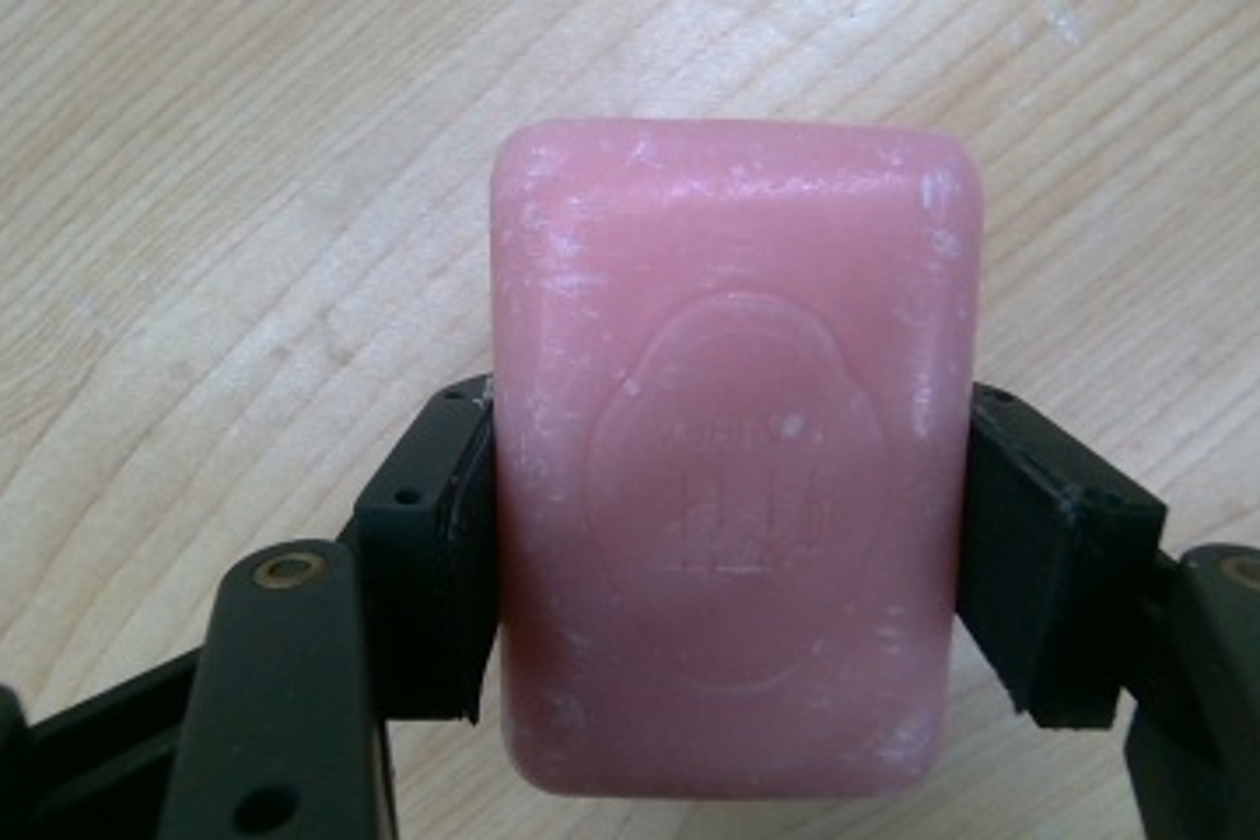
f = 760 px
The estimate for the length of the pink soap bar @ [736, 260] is seven centimetres.
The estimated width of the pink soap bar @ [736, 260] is five centimetres.
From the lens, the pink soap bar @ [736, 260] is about seven centimetres away.
